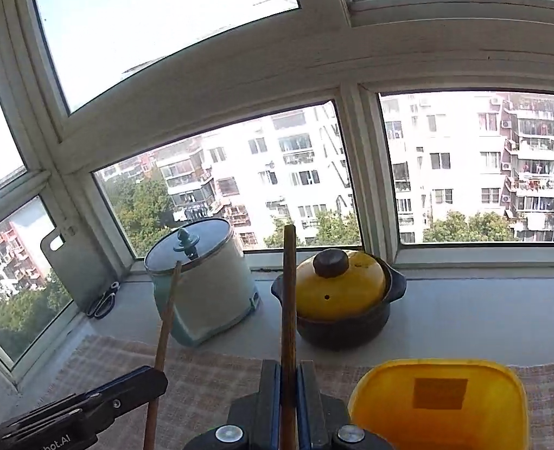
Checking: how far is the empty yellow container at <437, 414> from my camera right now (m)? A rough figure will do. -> Around 0.26 meters.
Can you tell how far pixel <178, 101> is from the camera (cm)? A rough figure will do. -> The depth is 54 centimeters.
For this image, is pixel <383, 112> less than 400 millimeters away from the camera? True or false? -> False.
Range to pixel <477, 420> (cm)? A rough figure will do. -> Looks like 24 centimeters.
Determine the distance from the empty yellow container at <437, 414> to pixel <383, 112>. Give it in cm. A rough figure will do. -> Estimated: 43 centimeters.
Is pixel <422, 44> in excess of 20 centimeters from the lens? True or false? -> True.
